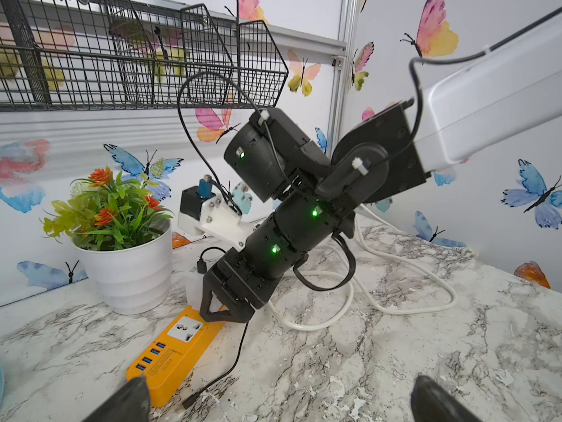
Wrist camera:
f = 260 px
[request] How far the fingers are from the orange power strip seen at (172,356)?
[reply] 25cm
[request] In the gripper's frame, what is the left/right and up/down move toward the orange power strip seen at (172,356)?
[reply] 12cm to the left / 17cm down
